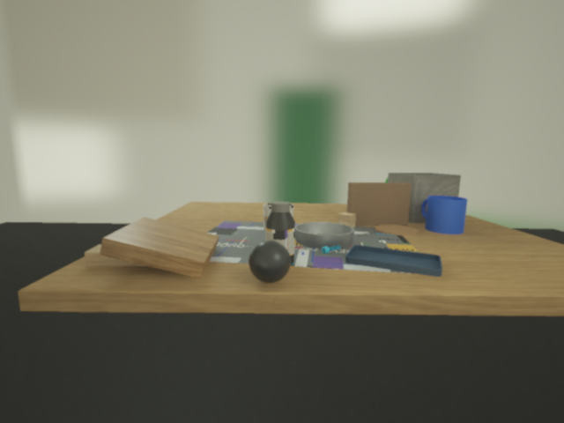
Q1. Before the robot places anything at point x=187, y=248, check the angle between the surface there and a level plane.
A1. Approx. 15°.

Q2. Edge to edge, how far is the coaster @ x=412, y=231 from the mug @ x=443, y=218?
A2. Approx. 30 millimetres.

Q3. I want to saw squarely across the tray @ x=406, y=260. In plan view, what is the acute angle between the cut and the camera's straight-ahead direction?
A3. Approx. 24°.

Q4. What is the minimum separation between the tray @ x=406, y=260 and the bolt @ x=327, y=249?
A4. Approx. 21 millimetres.

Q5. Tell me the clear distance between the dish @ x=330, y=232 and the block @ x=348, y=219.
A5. Approx. 84 millimetres.

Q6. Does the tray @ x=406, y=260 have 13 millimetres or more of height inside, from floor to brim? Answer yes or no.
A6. No.

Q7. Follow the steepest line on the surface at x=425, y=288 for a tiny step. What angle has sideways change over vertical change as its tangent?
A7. Approx. 90°.

